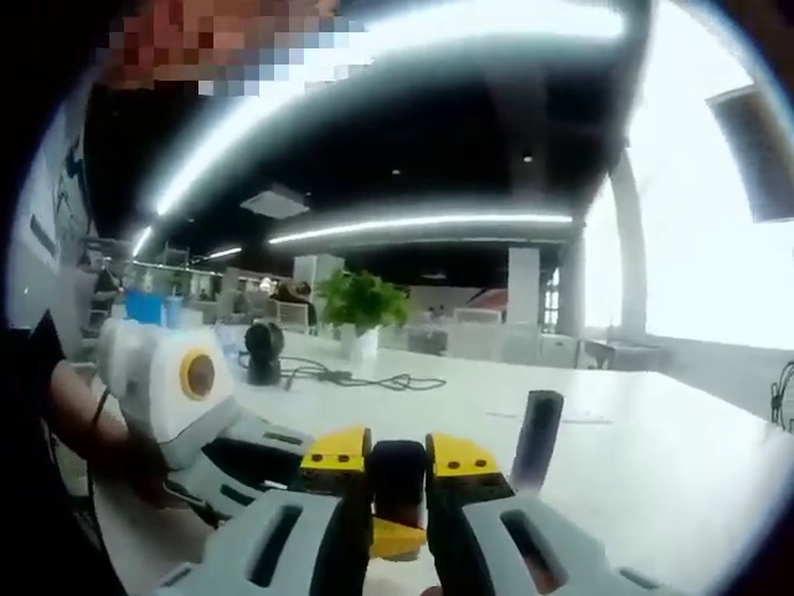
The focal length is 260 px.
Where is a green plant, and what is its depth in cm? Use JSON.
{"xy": [365, 303], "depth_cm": 86.3}
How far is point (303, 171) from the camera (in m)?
2.883
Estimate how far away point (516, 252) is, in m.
4.811
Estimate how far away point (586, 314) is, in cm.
324.3
